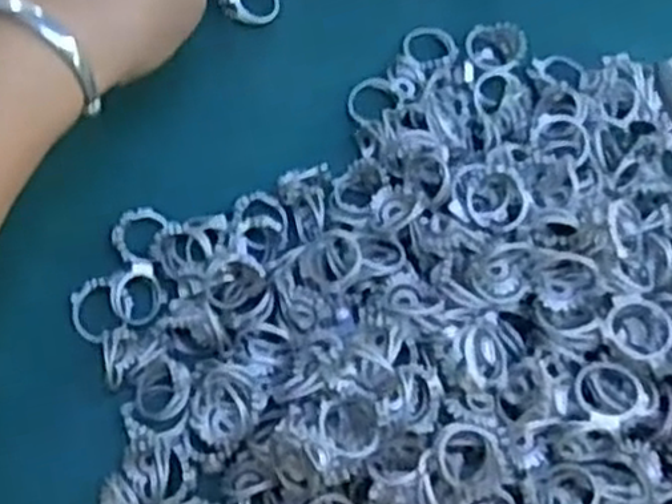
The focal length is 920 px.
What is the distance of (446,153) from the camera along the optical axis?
13.47 inches

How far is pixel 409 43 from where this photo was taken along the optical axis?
0.38 m

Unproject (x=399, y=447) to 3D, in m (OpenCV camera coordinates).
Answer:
(0.018, 0.062, 0.316)

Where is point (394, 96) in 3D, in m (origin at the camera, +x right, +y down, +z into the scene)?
(0.022, -0.063, 0.369)

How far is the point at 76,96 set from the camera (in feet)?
0.88

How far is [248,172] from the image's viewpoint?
38.1 centimetres

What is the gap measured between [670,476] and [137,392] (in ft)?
0.60

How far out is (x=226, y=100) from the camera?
377 millimetres

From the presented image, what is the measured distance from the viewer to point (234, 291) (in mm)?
337

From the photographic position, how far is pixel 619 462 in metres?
0.33

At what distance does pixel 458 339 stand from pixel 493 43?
13.1cm

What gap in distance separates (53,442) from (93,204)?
0.291 feet

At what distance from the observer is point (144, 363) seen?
12.93 inches

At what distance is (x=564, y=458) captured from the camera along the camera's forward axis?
0.33 meters

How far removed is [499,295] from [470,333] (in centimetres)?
2.2

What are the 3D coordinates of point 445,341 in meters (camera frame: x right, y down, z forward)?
(0.034, 0.028, 0.319)
